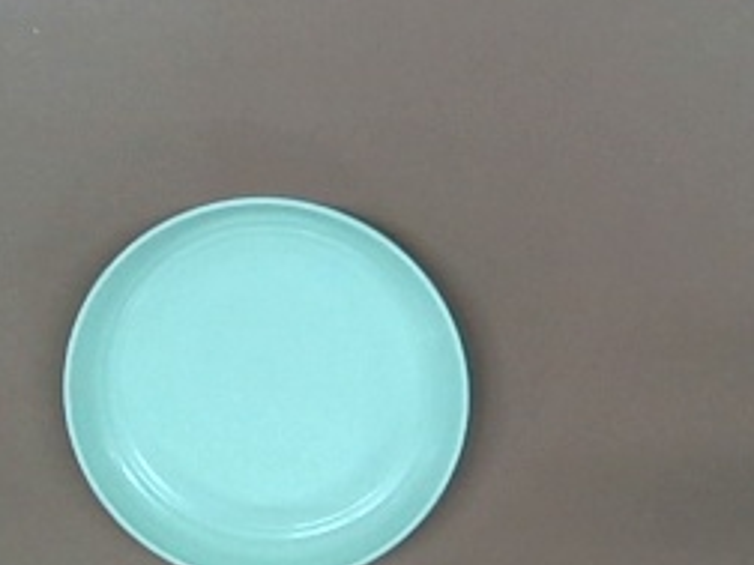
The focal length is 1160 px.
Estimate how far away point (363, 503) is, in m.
0.595
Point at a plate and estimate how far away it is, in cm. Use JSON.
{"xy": [264, 381], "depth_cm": 58.6}
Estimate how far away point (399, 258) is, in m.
0.555
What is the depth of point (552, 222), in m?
0.574
